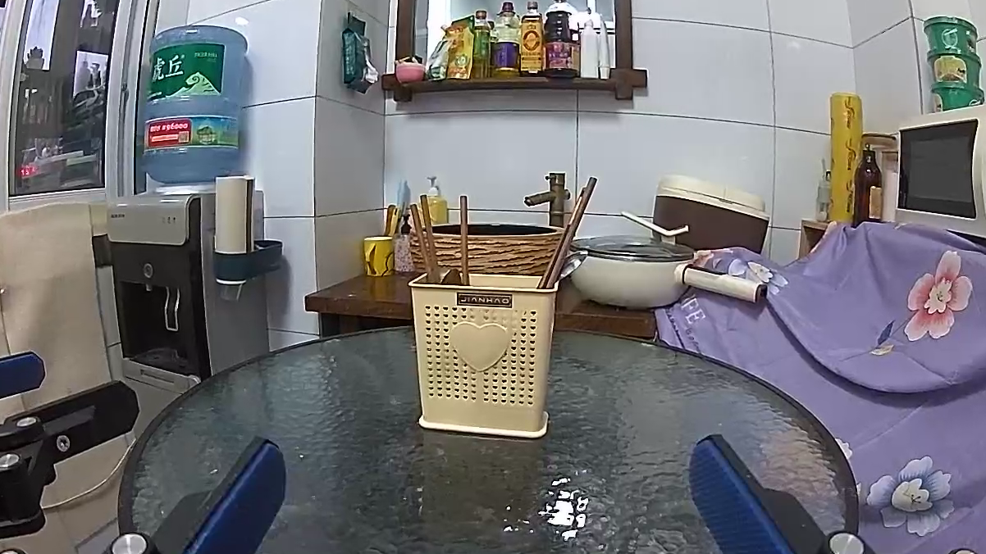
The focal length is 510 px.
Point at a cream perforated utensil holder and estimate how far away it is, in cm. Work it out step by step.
Position in the image: (483, 335)
Endpoints: (416, 349), (550, 358)
Apparent span = sqrt((550 - 416)^2 + (358 - 349)^2) = 134 px
Actual span: about 13.2 cm
Depth = focal length * actual span / apparent span = 510 * 13.2 / 134 = 50.2 cm
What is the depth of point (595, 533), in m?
0.34
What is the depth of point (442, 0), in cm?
139.3
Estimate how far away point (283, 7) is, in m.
1.08
